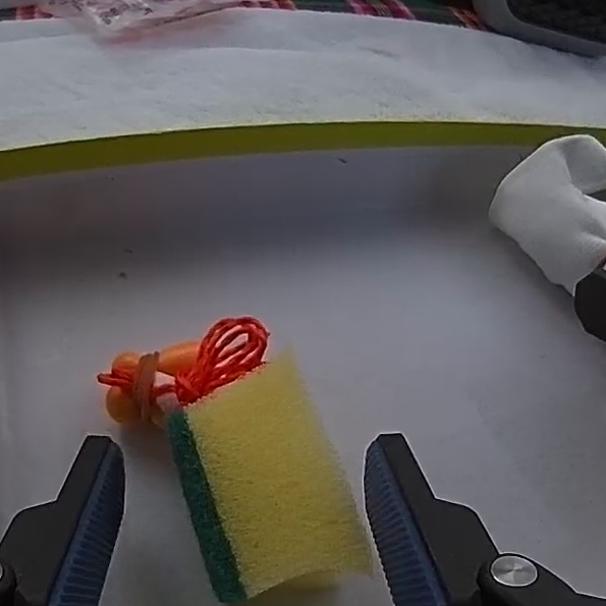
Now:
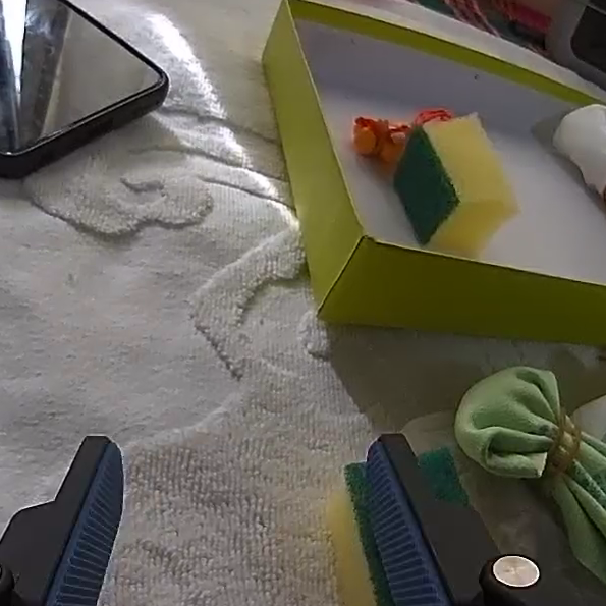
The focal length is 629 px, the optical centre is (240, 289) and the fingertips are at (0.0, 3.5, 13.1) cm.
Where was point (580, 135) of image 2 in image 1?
[530, 212]
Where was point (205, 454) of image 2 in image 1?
out of view
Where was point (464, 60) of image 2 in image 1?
[314, 143]
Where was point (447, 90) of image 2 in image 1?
[304, 188]
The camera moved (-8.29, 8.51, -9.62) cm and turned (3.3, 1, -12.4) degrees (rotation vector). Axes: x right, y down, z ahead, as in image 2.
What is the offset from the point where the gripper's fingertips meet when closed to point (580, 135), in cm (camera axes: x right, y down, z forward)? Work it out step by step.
Match in image 1: (530, 212)
Lens distortion: too large to triangulate
Estimated depth ~ 27.8 cm
Right of the camera ~ 17.2 cm
Down from the camera ~ -7.8 cm
From the fingertips = (right, down, depth) - fingertips = (17.2, -7.8, 27.8) - (0.0, 3.5, 13.1) = (17.2, -11.3, 14.7) cm
Would the fingertips close on that exact spot? no
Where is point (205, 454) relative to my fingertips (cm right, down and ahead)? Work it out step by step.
Match in image 1: out of view, so can't triangulate
Estimated depth ~ 15.0 cm
Right of the camera = (x - centre x) * depth / focal length = (205 - 240) * 15.0 / 629 = -0.8 cm
Down from the camera = (y - centre y) * depth / focal length = (454 - 289) * 15.0 / 629 = 3.9 cm
From the fingertips = (right, down, depth) - fingertips = (-0.8, 3.9, 15.0) - (0.0, 3.5, 13.1) = (-0.8, 0.4, 1.9) cm
Would the fingertips close on that exact spot? no
